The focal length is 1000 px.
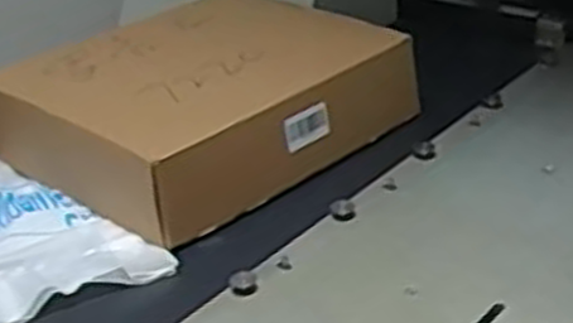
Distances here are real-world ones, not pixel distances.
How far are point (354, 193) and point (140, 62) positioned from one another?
0.236m

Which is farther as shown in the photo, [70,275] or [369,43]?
[369,43]

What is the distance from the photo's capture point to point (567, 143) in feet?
2.971

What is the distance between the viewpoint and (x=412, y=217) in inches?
31.58

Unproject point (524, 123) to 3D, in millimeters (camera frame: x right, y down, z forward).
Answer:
(229, -37, 953)

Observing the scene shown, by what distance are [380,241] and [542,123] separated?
0.261 m

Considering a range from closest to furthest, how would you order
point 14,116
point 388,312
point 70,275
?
point 388,312 → point 70,275 → point 14,116

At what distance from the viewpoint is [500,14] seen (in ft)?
4.058

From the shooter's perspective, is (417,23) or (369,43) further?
(417,23)

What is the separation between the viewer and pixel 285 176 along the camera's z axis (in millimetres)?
876

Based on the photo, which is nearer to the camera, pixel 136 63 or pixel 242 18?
pixel 136 63

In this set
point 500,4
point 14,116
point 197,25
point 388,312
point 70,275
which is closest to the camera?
point 388,312

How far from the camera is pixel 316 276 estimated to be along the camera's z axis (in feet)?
2.449

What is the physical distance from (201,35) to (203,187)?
0.201 m

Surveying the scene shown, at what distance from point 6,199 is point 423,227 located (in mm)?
362

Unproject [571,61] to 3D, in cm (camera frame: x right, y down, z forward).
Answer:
(31.2, -11.0, 108.2)

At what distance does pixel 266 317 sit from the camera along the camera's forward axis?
2.313 ft

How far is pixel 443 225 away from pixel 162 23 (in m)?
0.395

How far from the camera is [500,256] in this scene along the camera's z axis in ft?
2.431

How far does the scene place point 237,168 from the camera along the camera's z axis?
83.3cm

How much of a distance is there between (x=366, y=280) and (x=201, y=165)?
177 millimetres

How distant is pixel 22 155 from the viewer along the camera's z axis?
3.106 feet

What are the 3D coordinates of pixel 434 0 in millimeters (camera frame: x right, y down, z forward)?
(194, -211, 1301)
